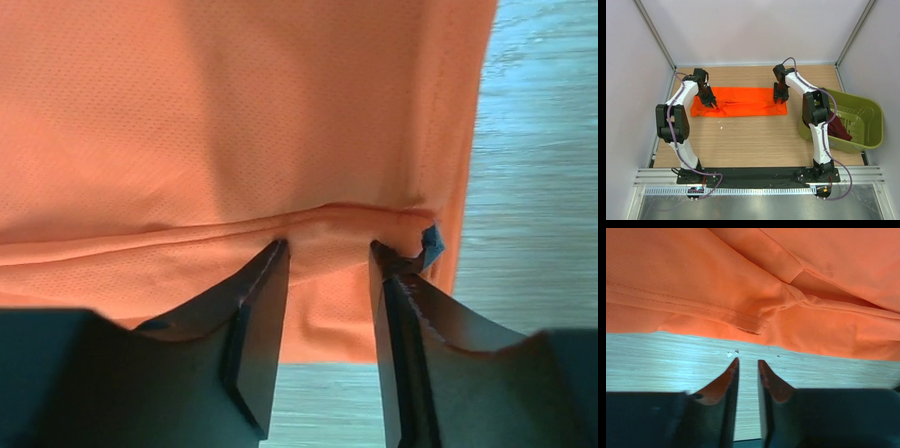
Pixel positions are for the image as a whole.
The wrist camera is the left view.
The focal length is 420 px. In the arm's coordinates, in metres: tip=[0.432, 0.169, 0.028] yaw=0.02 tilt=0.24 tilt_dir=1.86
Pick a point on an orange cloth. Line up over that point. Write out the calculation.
Orange cloth: at (259, 84)
Where the gripper would land: (327, 249)
Error right in the picture ≈ -0.020 m
Error up in the picture ≈ 0.058 m
Picture right, in the arm's axes = (cos(yaw), sin(yaw)) = (cos(0.02), sin(0.02)) = (1.000, 0.020)
Picture up, in the arm's axes = (-sin(yaw), cos(yaw)) = (-0.020, 1.000)
Move = error right * picture right + error up * picture up = -0.020 * (1.000, 0.020) + 0.058 * (-0.020, 1.000) = (-0.021, 0.058) m
New position = tip + move = (0.432, 0.169) + (-0.021, 0.058) = (0.411, 0.227) m
Distance to move = sqrt((-0.021)^2 + 0.058^2) = 0.062 m
Lined up already (within 0.02 m)? 0.062 >= 0.02, so no
